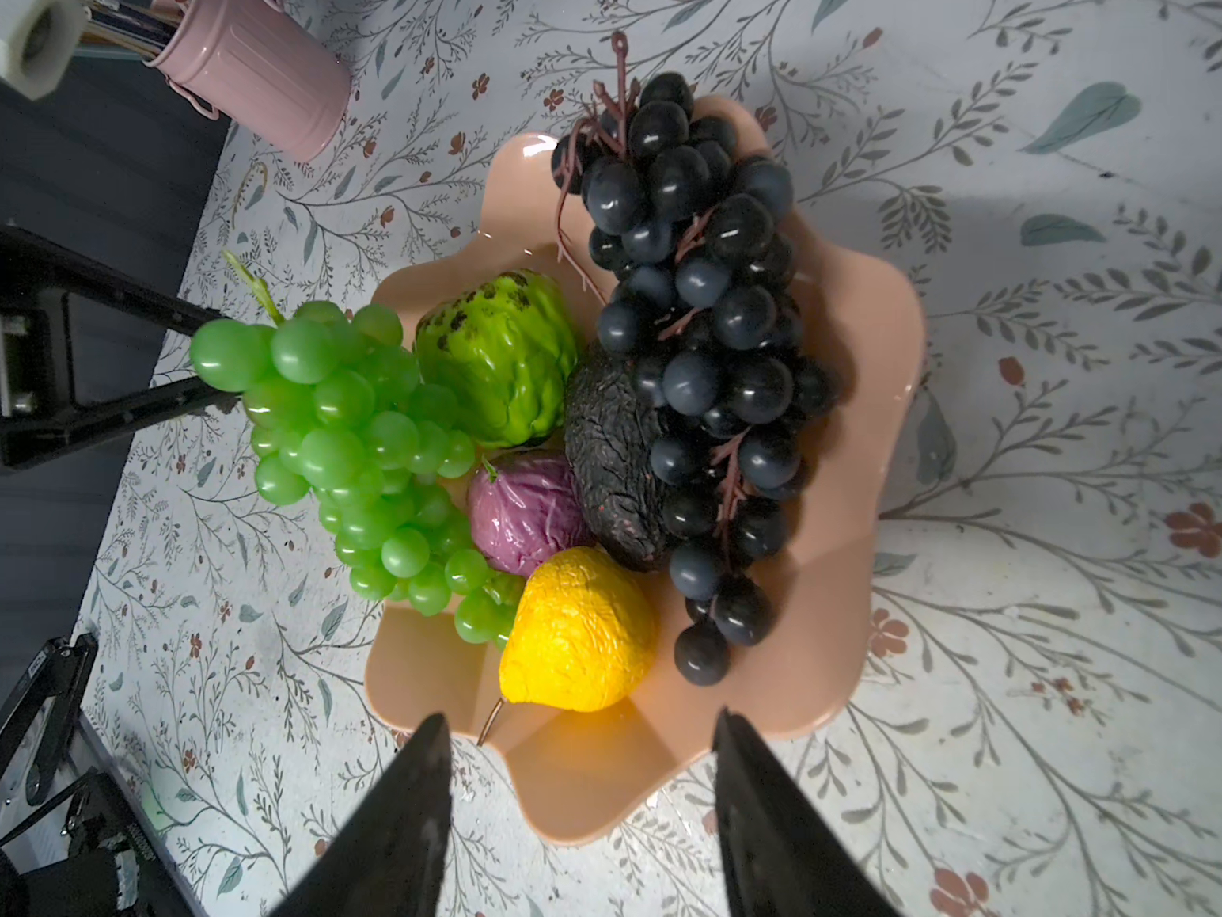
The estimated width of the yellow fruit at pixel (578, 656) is 2.0 in.
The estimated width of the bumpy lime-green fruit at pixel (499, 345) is 2.1 in.
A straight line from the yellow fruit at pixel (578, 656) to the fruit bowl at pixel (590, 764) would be 1.4 in long.
